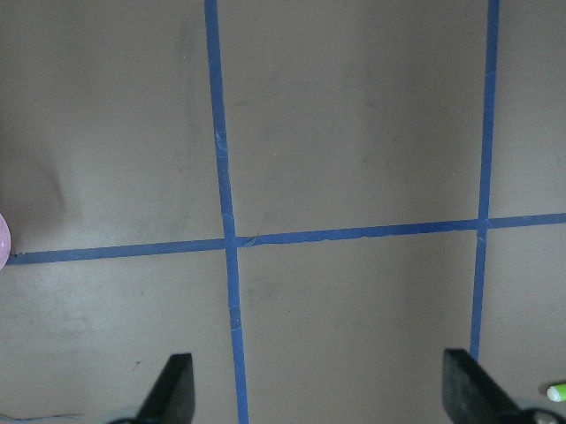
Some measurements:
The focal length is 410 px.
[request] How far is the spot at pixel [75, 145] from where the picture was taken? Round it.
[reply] 34 centimeters
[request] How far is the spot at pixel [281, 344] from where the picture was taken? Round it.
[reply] 39 centimeters
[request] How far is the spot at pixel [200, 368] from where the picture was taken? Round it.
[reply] 39 centimeters
